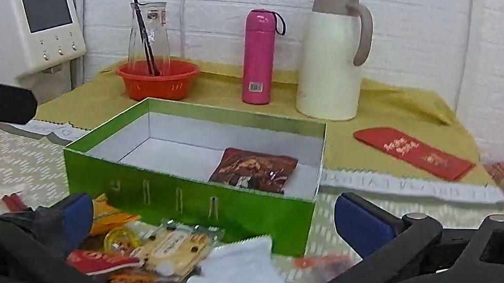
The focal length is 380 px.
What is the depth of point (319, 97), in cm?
72.5
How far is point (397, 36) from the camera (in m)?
0.751
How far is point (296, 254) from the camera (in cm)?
34.0
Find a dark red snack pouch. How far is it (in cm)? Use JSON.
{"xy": [255, 168], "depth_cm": 48.9}
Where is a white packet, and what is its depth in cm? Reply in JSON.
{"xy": [240, 264], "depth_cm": 29.9}
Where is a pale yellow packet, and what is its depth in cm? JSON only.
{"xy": [177, 249], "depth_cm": 32.2}
